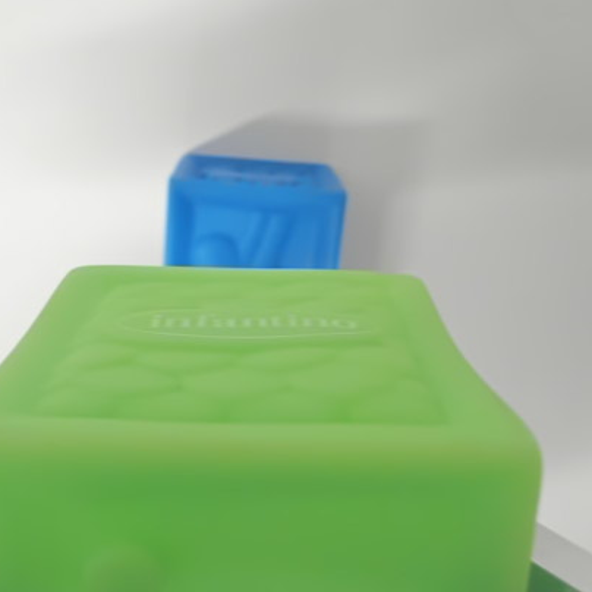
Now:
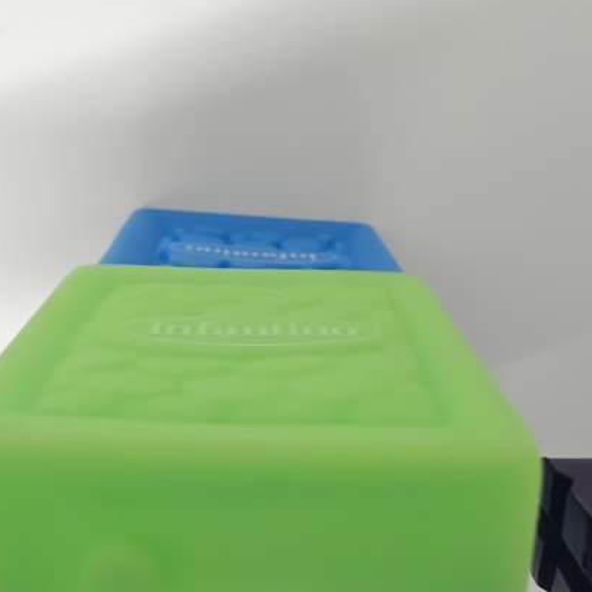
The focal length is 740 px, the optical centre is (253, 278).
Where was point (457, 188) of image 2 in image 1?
[382, 141]
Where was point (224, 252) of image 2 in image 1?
[240, 173]
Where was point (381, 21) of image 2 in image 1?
[333, 38]
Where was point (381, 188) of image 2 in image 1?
[335, 141]
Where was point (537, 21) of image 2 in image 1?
[426, 39]
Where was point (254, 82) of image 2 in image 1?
[256, 75]
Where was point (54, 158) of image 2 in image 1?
[134, 122]
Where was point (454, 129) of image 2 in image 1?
[379, 104]
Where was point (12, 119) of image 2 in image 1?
[109, 98]
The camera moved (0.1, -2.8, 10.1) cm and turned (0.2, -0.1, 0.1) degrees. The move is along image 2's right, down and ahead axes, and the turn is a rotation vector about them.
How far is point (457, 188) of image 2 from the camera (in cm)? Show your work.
Match in image 1: (382, 141)
Lens distortion: small
Corrected for the turn = (382, 141) rotated by (-0.2, 0.1, -0.1) degrees = (383, 143)
Parallax in x = 383 - 457 = -74 px
Pixels from centre = 383 - 253 = 130 px
Depth = (focal length × move right - pixels from centre × move ahead) / parallax = (740 × 0.1 - 130 × 10.1) / (-74) = (74 - 1313) / (-74) = -1239 / (-74) = 16.7 cm
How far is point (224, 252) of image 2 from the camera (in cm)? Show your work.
Match in image 1: (240, 173)
Lens distortion: small
Corrected for the turn = (240, 173) rotated by (-0.2, 0.1, -0.1) degrees = (241, 176)
Parallax in y = 176 - 252 = -76 px
Pixels from centre = 176 - 278 = -102 px
Depth = (focal length × move down - pixels from centre × move ahead) / parallax = (740 × (-2.8) - (-102) × 10.1) / (-76) = (-2072 - (-1030.2)) / (-76) = -1041.8 / (-76) = 13.7 cm
